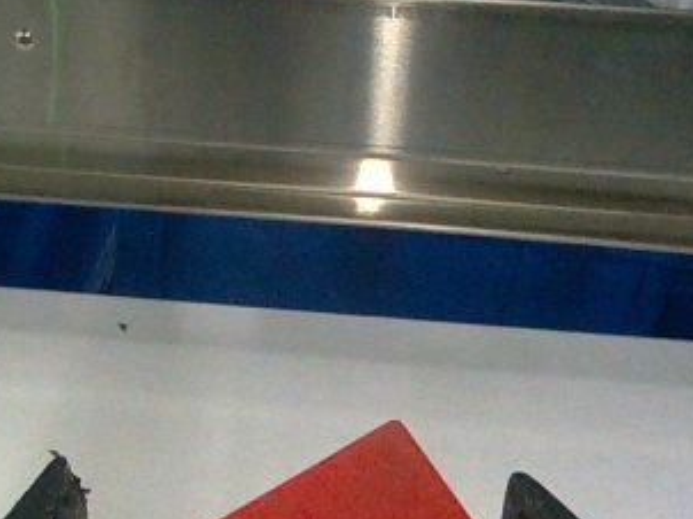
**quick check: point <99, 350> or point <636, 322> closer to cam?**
point <99, 350>

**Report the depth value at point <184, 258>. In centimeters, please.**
78.1

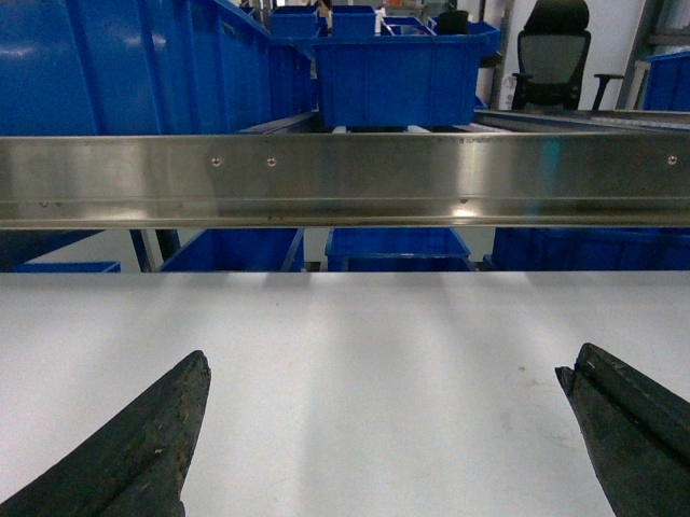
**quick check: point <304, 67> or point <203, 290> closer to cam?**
point <203, 290>

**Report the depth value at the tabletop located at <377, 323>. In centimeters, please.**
46.2

